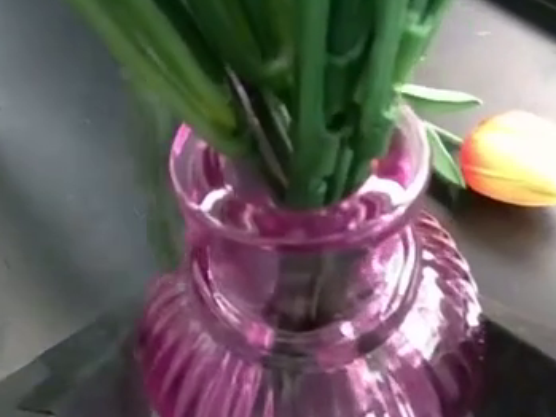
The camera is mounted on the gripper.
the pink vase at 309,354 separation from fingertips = 33mm.
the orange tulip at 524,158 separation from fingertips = 125mm.
